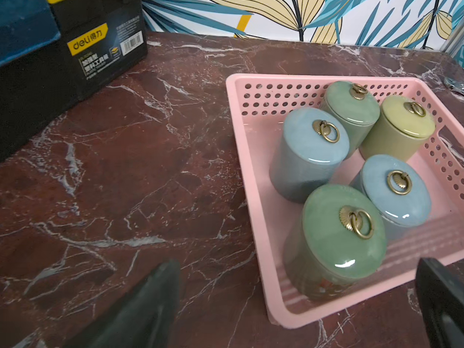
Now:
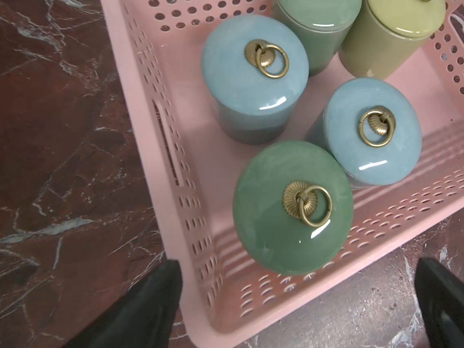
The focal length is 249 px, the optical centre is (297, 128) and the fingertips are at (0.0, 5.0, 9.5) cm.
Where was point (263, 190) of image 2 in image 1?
[323, 209]
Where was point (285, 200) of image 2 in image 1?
[341, 216]
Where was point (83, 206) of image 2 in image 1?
[161, 227]
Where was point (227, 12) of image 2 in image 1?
[286, 110]
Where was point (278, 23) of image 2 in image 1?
[330, 115]
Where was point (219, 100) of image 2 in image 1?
[294, 151]
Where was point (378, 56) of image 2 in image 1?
[391, 149]
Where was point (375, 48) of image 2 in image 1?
[389, 143]
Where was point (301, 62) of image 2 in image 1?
[345, 137]
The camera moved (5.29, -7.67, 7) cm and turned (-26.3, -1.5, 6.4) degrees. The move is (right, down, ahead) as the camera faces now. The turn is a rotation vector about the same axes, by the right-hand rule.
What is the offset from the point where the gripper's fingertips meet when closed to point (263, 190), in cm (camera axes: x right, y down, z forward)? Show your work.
Match in image 1: (323, 209)
Lens distortion: small
Corrected for the turn = (323, 209) rotated by (26.3, 1.5, -6.4) degrees = (331, 88)
Shift in y = 88 - 190 = -102 px
Pixels from centre = 88 - 128 = -40 px
Depth = (focal length · move down - pixels from centre · move ahead) / shift = (249 · (-7.67) - (-40) · 7) / (-102) = (-1909.83 - (-280)) / (-102) = -1629.83 / (-102) = 16.0 cm
Right of the camera ≈ -2.2 cm
Down from the camera ≈ 3.7 cm
Offset = (right, down, depth) - fingertips = (-2.2, 3.7, 16.0) - (0.0, 5.0, 9.5) = (-2.2, -1.3, 6.5) cm
Between the fingers? no
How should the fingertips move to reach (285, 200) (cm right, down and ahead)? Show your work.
Match in image 1: (341, 216)
Lens distortion: small
Corrected for the turn = (341, 216) rotated by (26.3, 1.5, -6.4) degrees = (348, 93)
Shift in y = 93 - 200 = -107 px
Pixels from centre = 93 - 128 = -35 px
Depth = (focal length · move down - pixels from centre · move ahead) / shift = (249 · (-7.67) - (-35) · 7) / (-107) = (-1909.83 - (-245)) / (-107) = -1664.83 / (-107) = 15.6 cm
Right of the camera ≈ -0.8 cm
Down from the camera ≈ 4.2 cm
Offset = (right, down, depth) - fingertips = (-0.8, 4.2, 15.6) - (0.0, 5.0, 9.5) = (-0.8, -0.8, 6.1) cm
Between the fingers? no
